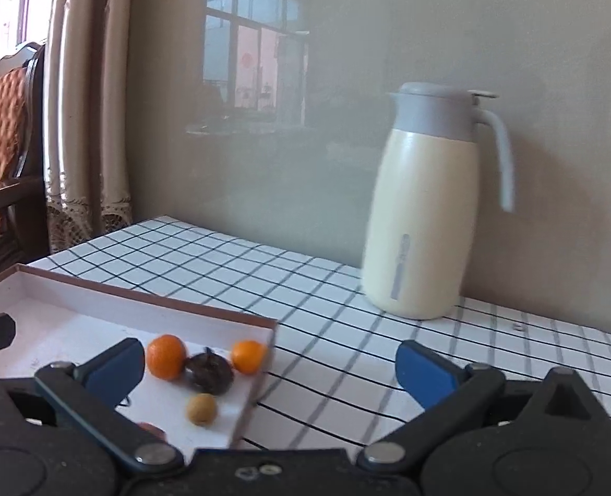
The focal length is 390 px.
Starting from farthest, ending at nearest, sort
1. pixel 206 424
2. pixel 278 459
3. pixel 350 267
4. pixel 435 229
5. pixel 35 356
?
pixel 350 267 > pixel 435 229 > pixel 35 356 > pixel 206 424 > pixel 278 459

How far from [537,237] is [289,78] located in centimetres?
44.6

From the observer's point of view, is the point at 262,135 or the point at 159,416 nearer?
the point at 159,416

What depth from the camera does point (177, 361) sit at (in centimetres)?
31.0

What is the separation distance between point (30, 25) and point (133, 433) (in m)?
1.704

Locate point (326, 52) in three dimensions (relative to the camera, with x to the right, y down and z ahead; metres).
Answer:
(0.036, -0.299, 0.543)

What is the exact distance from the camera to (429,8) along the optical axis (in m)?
0.455

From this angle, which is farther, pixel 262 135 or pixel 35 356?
pixel 262 135

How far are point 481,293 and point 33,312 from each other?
0.607 meters

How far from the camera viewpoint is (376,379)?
35.6 centimetres

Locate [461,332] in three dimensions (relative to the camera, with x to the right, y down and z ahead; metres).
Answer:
(0.192, 0.102, 0.443)

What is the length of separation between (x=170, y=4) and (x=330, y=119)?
16.61 inches

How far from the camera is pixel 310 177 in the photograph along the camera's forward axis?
2.011 ft

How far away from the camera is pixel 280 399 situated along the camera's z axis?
0.322m

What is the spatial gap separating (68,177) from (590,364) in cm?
92.4

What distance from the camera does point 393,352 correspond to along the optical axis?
0.400 meters

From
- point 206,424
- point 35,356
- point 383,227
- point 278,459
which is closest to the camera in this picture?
point 278,459

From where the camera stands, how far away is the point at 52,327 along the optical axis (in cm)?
35.6

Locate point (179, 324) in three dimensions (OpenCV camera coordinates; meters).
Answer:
(-0.125, 0.077, 0.370)

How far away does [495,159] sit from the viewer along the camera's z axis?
480mm

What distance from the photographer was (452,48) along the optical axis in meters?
0.462

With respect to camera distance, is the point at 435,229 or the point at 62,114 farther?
the point at 62,114

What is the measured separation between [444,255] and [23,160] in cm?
89.5
